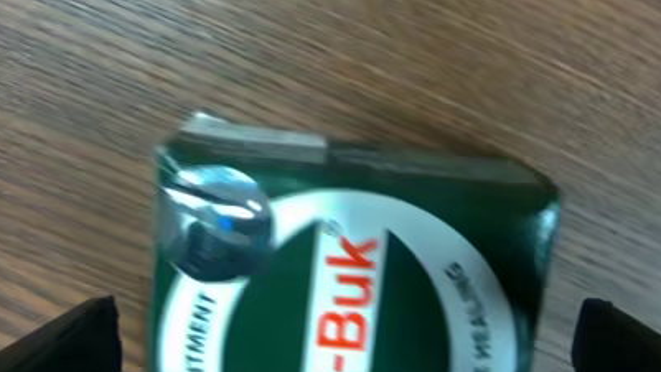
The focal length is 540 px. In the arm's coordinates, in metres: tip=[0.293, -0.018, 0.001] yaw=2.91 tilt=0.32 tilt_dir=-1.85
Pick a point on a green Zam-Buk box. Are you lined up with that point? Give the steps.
Green Zam-Buk box: pixel (355, 254)
Going straight down, the gripper lands at: (345, 326)
Error right in the picture ≈ 0.002 m
Error up in the picture ≈ 0.019 m
Picture right, in the arm's axes = (cos(yaw), sin(yaw)) = (cos(2.91), sin(2.91)) = (-0.973, 0.230)
Picture up, in the arm's axes = (-sin(yaw), cos(yaw)) = (-0.230, -0.973)
Move = error right · picture right + error up · picture up = 0.002 · (-0.973, 0.230) + 0.019 · (-0.230, -0.973) = (-0.006, -0.018) m
Target = tip + move = (0.293, -0.018) + (-0.006, -0.018) = (0.287, -0.036) m
Length of the move = √((-0.006)² + (-0.018)²) = 0.019 m
Lined up (within 0.02 m)? 0.019 < 0.02, so yes
